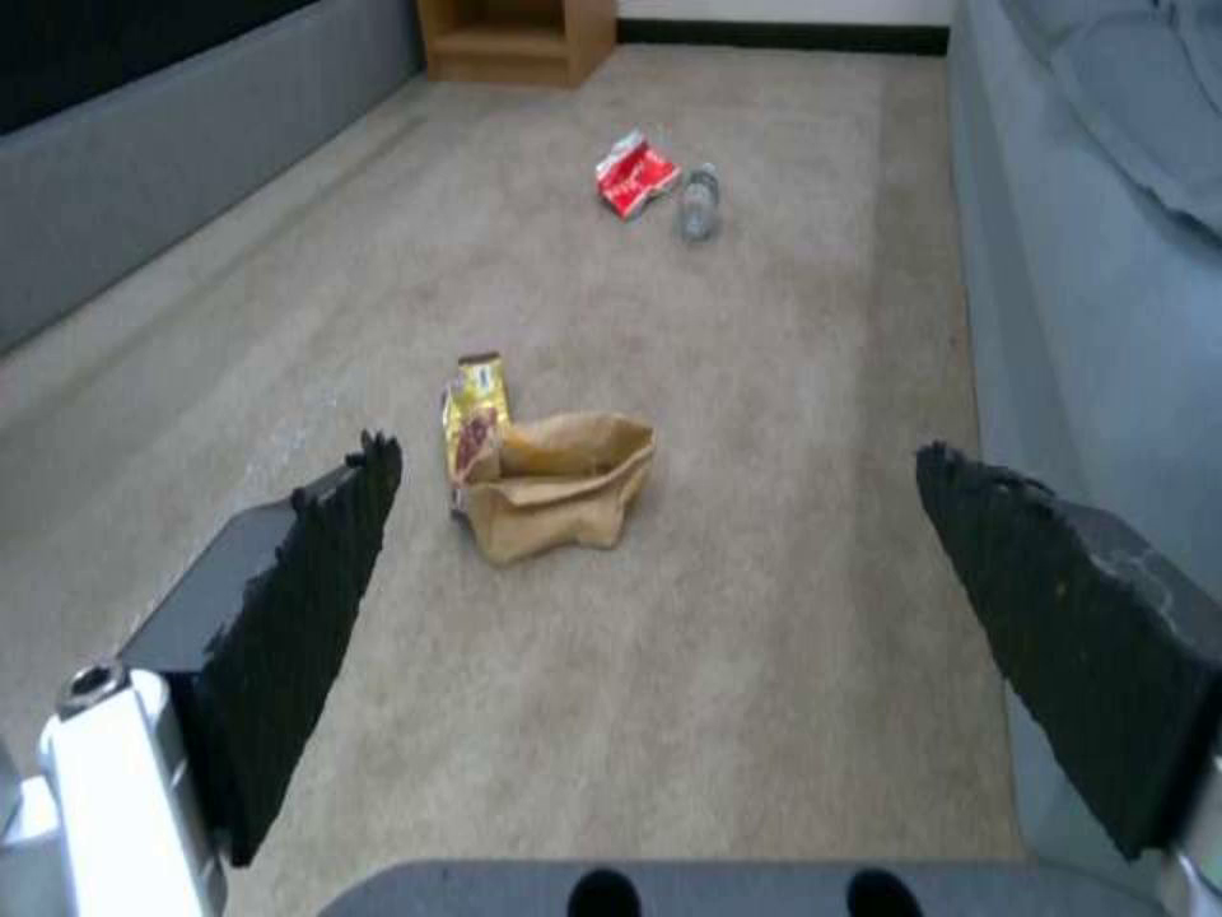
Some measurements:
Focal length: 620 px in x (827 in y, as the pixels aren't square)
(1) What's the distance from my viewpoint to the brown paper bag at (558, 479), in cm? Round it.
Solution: From the viewpoint of this photo, the brown paper bag at (558, 479) is 59 cm away.
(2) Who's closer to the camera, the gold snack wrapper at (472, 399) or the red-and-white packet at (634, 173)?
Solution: Of the gold snack wrapper at (472, 399) and the red-and-white packet at (634, 173), the one in front from the camera's view is the gold snack wrapper.
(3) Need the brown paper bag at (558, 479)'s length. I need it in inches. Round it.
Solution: The longest visible dimension of the brown paper bag at (558, 479) is 7 in.
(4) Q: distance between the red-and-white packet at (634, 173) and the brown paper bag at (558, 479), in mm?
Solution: The distance separating the red-and-white packet at (634, 173) and the brown paper bag at (558, 479) is roughly 618 mm.
